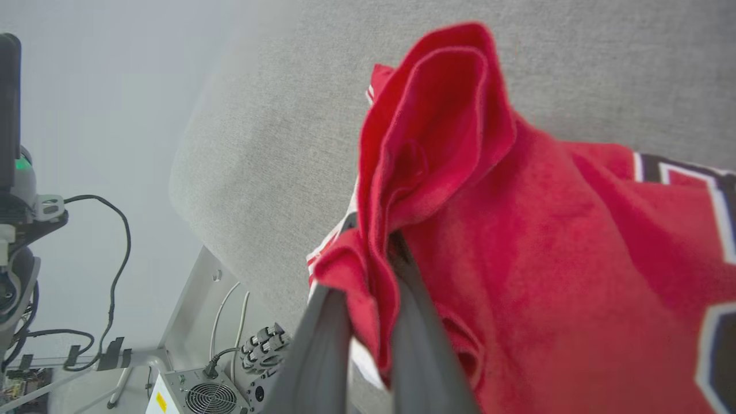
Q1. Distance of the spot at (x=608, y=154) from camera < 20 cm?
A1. yes

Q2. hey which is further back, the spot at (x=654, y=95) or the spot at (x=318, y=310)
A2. the spot at (x=654, y=95)

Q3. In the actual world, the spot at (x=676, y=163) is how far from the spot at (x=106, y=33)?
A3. 77 cm

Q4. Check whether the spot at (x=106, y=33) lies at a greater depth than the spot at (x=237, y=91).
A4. yes

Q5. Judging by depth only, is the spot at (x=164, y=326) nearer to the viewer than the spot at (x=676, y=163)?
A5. no

